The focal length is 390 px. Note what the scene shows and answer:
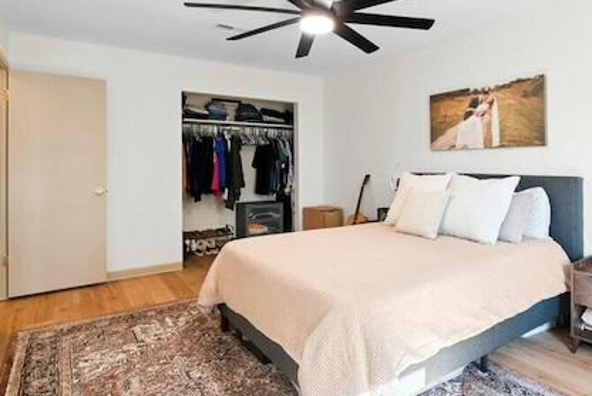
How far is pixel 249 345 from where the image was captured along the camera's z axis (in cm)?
258

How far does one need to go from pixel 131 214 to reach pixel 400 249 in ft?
9.64

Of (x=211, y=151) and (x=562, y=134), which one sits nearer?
(x=562, y=134)

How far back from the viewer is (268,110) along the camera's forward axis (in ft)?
17.6

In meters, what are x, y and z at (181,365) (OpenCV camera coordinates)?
(-0.64, 0.94, 2.43)

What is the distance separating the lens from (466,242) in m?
2.50

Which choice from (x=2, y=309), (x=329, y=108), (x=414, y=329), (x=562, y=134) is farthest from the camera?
(x=329, y=108)

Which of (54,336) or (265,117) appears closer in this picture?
(54,336)

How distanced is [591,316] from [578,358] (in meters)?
0.25

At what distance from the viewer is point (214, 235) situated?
17.3ft

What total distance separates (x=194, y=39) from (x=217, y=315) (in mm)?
2463

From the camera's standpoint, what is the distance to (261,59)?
4.33 m

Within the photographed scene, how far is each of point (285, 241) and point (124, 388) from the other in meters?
1.15

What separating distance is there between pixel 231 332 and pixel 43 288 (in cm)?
205

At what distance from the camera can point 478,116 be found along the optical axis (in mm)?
3137

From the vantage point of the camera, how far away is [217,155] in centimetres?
487

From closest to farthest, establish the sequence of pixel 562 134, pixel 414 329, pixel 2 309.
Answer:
pixel 414 329 → pixel 562 134 → pixel 2 309

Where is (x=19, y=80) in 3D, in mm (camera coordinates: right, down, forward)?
(-2361, -1033, 3581)

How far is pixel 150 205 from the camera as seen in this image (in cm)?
431

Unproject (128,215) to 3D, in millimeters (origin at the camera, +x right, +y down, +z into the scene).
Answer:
(-1662, 157, 4206)

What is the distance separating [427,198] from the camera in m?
2.83

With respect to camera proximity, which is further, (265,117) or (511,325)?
(265,117)

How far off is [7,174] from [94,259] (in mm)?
1026
